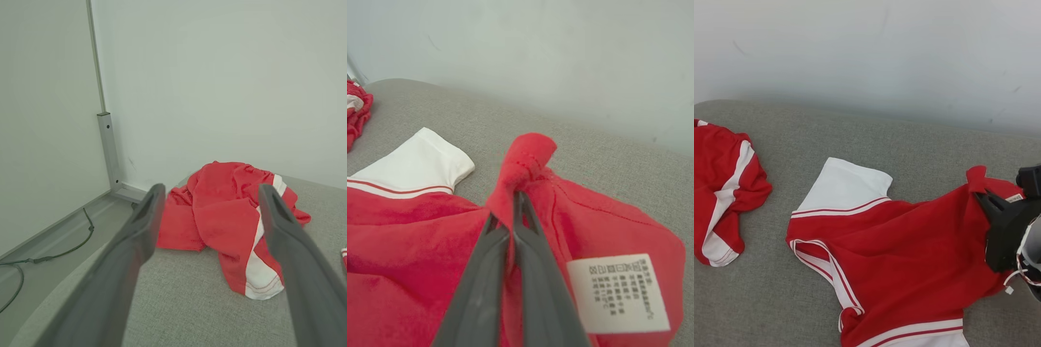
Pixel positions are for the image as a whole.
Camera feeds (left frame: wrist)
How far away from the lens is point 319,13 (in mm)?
432

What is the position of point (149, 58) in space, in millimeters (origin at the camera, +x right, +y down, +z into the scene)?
(-70, -334, 687)

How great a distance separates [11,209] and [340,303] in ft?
2.44

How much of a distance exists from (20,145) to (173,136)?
0.40 metres

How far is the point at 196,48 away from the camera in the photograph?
601mm

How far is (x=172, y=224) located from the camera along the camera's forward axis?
12.48 inches

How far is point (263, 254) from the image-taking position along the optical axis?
0.25 m

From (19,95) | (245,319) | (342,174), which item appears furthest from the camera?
(19,95)

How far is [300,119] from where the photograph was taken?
529 mm

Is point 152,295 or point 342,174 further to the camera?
point 342,174

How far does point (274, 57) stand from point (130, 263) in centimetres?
58.2

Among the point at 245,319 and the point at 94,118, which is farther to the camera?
the point at 94,118

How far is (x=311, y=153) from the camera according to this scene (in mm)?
545

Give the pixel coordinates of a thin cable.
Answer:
[20, 286]

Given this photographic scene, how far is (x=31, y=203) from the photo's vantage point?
0.69 metres

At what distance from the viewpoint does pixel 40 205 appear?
70.8 centimetres

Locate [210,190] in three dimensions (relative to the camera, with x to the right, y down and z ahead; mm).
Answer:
(58, 27, 369)

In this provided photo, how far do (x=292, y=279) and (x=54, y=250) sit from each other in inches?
32.55
